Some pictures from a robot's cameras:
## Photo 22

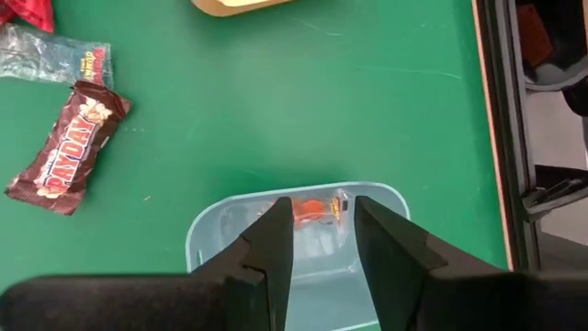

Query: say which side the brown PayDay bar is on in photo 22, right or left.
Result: Left
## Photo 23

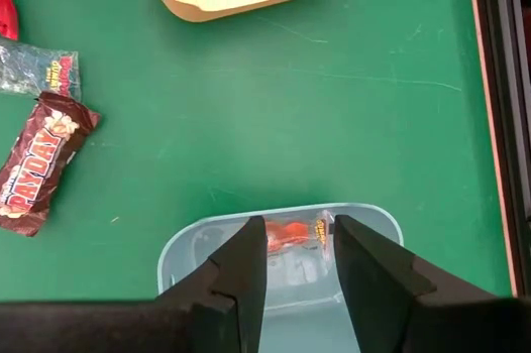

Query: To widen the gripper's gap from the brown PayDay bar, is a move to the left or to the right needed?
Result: Right
